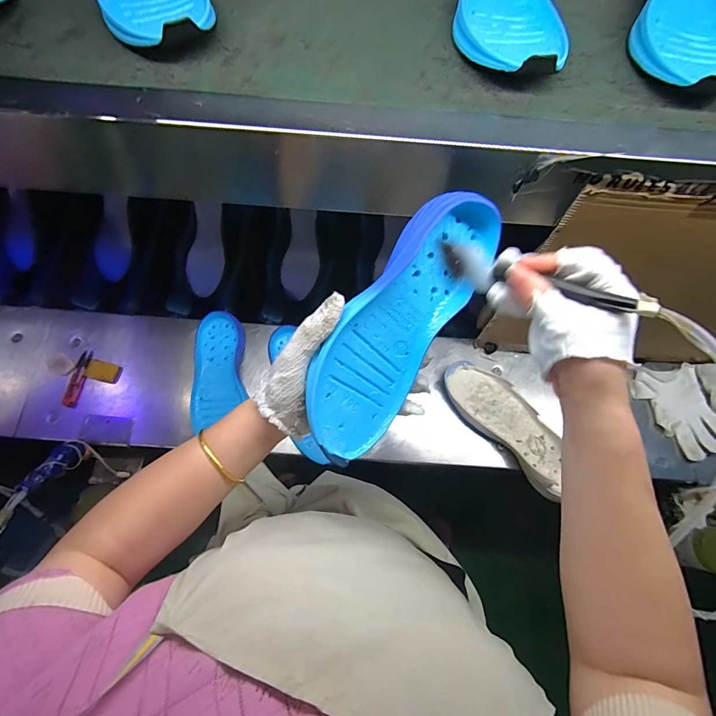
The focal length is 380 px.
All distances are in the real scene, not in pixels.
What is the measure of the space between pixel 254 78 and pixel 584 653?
22.00 inches

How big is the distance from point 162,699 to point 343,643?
92mm

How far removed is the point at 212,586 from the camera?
24.4cm

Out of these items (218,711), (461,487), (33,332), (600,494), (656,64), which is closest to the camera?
(218,711)

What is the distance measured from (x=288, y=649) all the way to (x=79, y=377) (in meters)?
0.67

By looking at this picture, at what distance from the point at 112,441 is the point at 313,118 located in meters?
0.61

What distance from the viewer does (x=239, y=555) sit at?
0.27 meters

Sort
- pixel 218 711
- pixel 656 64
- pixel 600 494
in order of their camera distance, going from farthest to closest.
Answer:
1. pixel 656 64
2. pixel 600 494
3. pixel 218 711

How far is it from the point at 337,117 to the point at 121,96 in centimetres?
19.2

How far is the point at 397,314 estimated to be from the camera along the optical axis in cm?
33.5

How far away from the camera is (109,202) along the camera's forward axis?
79.2 centimetres

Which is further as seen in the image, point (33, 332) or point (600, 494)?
point (33, 332)

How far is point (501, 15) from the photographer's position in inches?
14.96

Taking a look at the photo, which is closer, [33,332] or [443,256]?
[443,256]

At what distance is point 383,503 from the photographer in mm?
491

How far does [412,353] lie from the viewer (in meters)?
0.35

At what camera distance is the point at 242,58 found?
0.37m

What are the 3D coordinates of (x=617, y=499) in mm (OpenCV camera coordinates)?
(183, 100, 269)

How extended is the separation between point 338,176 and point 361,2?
33.7 centimetres

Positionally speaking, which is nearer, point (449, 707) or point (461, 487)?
point (449, 707)

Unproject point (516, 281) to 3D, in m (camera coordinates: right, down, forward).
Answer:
(0.118, -0.057, 0.284)

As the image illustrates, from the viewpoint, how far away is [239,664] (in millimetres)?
203

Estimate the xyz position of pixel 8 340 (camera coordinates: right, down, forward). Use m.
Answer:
(-0.642, -0.031, 0.700)
